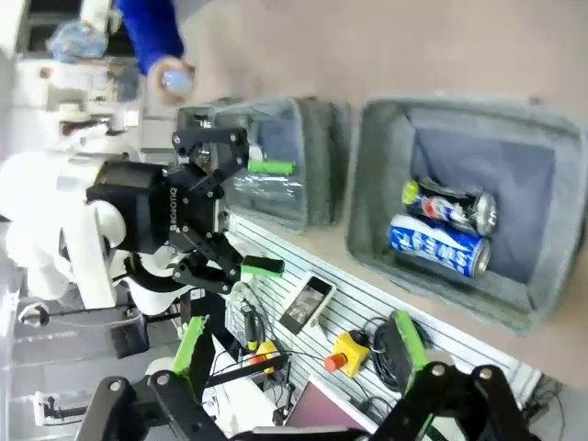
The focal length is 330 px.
Input: What's the camera's distance to the basket at column 367, row 184? Round it.
Output: 45 centimetres
Input: What distance separates the spot at pixel column 546, row 25 from the camera? Round it.
Output: 26 centimetres
Input: Pick the nearer of the spot at pixel column 559, row 88 and the spot at pixel column 465, row 71.
Output: the spot at pixel column 559, row 88
